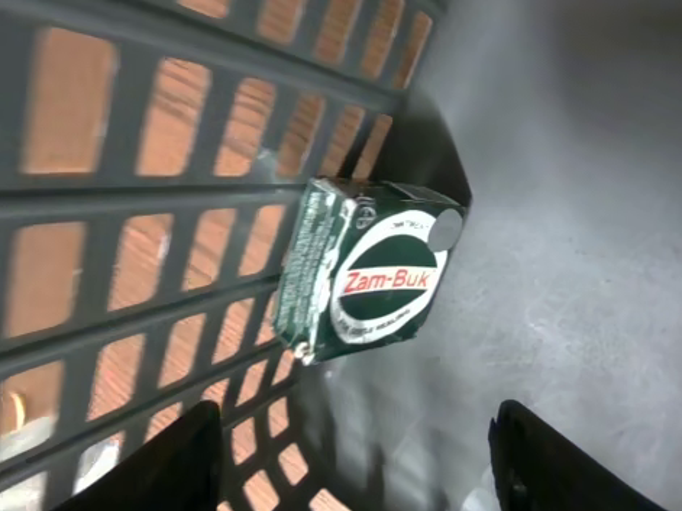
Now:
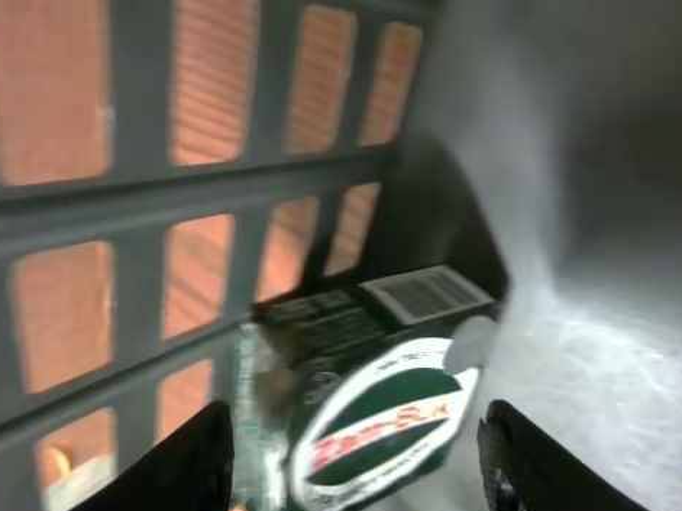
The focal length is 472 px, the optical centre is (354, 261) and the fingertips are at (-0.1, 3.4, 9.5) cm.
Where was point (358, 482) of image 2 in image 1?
[362, 326]
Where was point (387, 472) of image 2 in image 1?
[380, 327]
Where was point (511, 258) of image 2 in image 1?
[473, 183]
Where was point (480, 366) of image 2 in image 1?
[449, 251]
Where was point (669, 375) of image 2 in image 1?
[567, 255]
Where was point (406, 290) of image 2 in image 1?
[408, 188]
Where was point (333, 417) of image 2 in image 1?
[363, 253]
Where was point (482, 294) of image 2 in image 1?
[455, 202]
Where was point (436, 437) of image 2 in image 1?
[414, 307]
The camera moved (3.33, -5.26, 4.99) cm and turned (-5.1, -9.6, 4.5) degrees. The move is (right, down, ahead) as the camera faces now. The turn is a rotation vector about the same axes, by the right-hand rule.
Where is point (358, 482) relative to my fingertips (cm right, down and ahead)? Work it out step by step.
In image 1: (362, 326)
Lens distortion: small
Corrected for the turn = (362, 326) rotated by (5.1, 9.6, -4.5) degrees = (445, 280)
Parallax in y = 280 - 482 = -202 px
Pixels from centre = 280 - 261 = 19 px
Depth = (focal length * move down - pixels from centre * move ahead) / parallax = (472 * (-5.26) - 19 * 4.99) / (-202) = (-2482.72 - 94.81) / (-202) = -2577.53 / (-202) = 12.8 cm
Right of the camera = (x - centre x) * depth / focal length = (358 - 354) * 12.8 / 472 = 0.1 cm
Down from the camera = (y - centre y) * depth / focal length = (482 - 261) * 12.8 / 472 = 6.0 cm
From the fingertips = (right, down, depth) - fingertips = (0.1, 6.0, 12.8) - (-0.1, 3.4, 9.5) = (0.2, 2.6, 3.3) cm
Is that point where the fingertips would close? no
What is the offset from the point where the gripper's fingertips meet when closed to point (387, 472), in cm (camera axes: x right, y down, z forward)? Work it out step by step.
In image 1: (380, 327)
Lens distortion: small
Corrected for the turn = (380, 327) rotated by (5.1, 9.6, -4.5) degrees = (464, 280)
Parallax in y = 280 - 472 = -192 px
Pixels from centre = 280 - 261 = 19 px
Depth = (focal length * move down - pixels from centre * move ahead) / parallax = (472 * (-5.26) - 19 * 4.99) / (-192) = (-2482.72 - 94.81) / (-192) = -2577.53 / (-192) = 13.4 cm
Right of the camera = (x - centre x) * depth / focal length = (387 - 354) * 13.4 / 472 = 0.9 cm
Down from the camera = (y - centre y) * depth / focal length = (472 - 261) * 13.4 / 472 = 6.0 cm
From the fingertips = (right, down, depth) - fingertips = (0.9, 6.0, 13.4) - (-0.1, 3.4, 9.5) = (1.0, 2.6, 3.9) cm
Is that point where the fingertips would close? no
